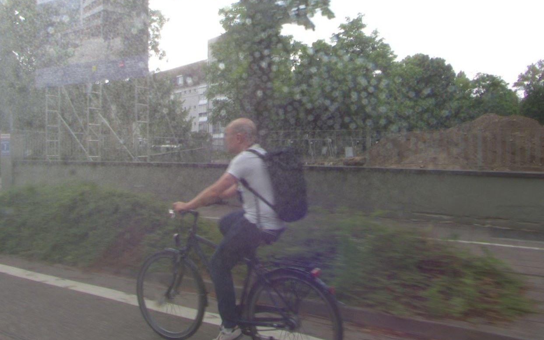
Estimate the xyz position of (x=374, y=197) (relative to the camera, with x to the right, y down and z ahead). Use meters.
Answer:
(2.04, 0.52, 9.02)

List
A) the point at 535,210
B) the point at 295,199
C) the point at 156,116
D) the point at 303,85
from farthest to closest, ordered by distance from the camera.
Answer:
the point at 303,85 > the point at 156,116 > the point at 535,210 > the point at 295,199

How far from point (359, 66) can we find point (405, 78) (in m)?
36.6

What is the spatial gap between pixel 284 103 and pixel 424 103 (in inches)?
2489

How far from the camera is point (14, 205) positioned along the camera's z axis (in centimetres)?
699

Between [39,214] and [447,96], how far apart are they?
227 ft

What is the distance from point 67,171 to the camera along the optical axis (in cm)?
1272

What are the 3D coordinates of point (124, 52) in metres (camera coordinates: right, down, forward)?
(-4.44, -3.41, 12.35)

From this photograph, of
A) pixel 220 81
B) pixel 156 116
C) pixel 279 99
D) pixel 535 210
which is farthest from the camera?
pixel 220 81

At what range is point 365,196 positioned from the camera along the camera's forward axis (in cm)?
909

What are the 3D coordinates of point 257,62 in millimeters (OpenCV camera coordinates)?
(-195, -1342, 5522)

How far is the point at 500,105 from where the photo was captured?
74.4 metres

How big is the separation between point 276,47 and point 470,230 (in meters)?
4.86

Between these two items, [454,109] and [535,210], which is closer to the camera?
[535,210]

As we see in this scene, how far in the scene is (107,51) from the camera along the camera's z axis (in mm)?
12605

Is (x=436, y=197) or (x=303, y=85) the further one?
(x=303, y=85)

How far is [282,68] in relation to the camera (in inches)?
230

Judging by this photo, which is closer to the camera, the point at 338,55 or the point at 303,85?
the point at 338,55

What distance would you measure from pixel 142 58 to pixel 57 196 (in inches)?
247

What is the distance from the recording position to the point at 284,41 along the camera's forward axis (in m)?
5.60

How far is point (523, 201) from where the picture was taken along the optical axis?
7.99 meters

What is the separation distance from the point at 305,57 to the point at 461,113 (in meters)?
50.2

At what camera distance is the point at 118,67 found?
1244 cm
